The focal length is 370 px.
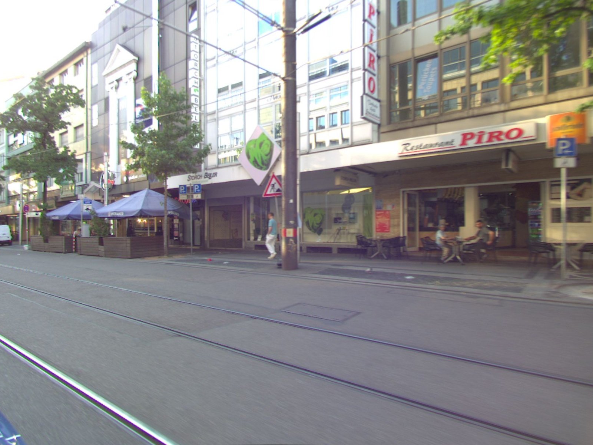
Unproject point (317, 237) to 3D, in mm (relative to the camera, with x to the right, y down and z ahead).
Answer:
(964, 705, 17895)

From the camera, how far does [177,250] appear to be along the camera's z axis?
21323 millimetres

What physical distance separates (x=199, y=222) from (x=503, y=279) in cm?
1743

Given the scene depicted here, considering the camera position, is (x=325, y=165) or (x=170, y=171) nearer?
(x=325, y=165)

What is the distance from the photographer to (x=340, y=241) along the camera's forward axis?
663 inches

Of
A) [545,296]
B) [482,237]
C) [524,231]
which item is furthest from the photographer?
[524,231]

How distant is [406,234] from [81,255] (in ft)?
55.6

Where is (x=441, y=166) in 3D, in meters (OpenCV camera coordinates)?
(5.14, -1.92, 13.45)

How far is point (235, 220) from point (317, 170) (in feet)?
36.0

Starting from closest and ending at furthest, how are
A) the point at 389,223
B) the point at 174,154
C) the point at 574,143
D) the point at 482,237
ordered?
the point at 574,143 < the point at 482,237 < the point at 389,223 < the point at 174,154

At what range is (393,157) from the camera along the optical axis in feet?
38.5

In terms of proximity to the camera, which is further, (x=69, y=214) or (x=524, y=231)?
(x=69, y=214)

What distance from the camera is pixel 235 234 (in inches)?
920

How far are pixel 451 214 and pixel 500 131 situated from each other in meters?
10.4

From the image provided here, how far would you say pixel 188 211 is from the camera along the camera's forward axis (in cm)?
1992

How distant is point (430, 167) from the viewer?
13679 millimetres

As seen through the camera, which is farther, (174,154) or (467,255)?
(174,154)

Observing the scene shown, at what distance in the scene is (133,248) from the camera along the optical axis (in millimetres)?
16719

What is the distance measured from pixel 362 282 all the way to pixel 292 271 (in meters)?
3.01

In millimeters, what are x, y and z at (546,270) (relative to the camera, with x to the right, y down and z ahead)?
(6729, 1248, 10376)

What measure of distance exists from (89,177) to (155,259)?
18513 millimetres

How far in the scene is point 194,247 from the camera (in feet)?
72.7

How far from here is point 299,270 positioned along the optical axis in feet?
37.5
